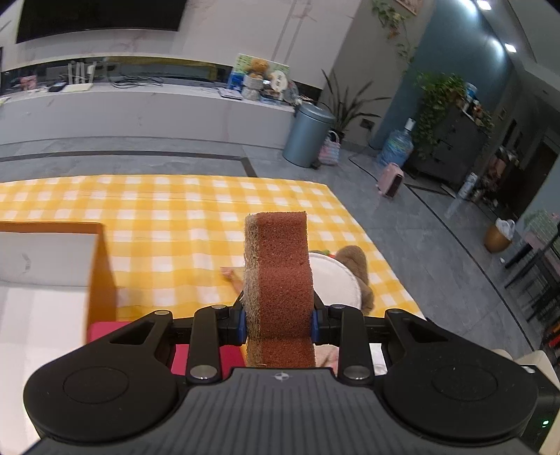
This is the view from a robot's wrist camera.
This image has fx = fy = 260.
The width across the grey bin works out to 22.6 centimetres.
